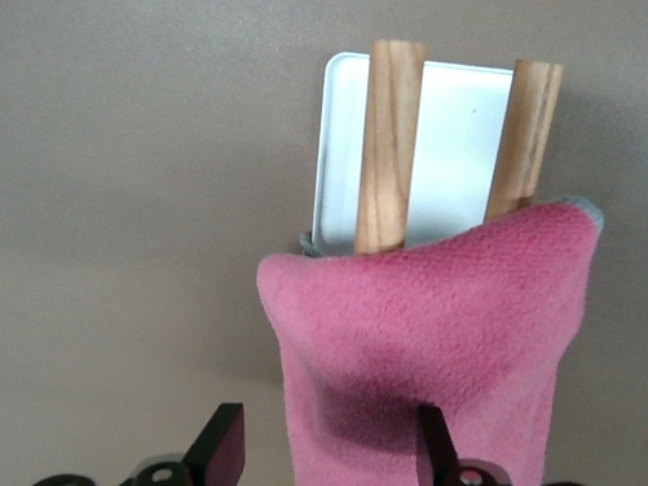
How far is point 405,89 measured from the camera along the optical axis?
131mm

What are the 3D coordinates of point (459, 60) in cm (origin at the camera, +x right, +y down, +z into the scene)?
(6.7, -9.0, 24.6)

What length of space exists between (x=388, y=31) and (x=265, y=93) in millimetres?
69

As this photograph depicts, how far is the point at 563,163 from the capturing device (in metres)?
0.255

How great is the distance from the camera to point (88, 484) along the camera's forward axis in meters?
0.114

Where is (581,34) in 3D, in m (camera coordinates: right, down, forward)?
(0.124, -0.101, 0.235)

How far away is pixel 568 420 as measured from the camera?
0.988 ft

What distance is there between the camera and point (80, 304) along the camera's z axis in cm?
31.7

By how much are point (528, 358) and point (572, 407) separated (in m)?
0.183

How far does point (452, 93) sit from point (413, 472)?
0.576 ft

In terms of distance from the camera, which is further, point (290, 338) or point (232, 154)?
point (232, 154)

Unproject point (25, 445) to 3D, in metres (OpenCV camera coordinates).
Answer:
(-0.208, 0.142, 0.359)

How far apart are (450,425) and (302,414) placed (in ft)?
0.169

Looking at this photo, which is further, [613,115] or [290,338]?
[613,115]

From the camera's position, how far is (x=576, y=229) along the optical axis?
14.8 centimetres

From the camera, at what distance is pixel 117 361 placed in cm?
32.7

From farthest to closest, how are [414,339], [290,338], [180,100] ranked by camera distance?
1. [180,100]
2. [290,338]
3. [414,339]

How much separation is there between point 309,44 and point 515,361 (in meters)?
0.182

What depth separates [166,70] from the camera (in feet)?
0.874

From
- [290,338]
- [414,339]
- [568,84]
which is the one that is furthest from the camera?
[568,84]

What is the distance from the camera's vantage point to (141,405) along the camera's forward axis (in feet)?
1.103

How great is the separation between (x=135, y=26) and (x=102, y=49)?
22 mm

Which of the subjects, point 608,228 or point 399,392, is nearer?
point 399,392
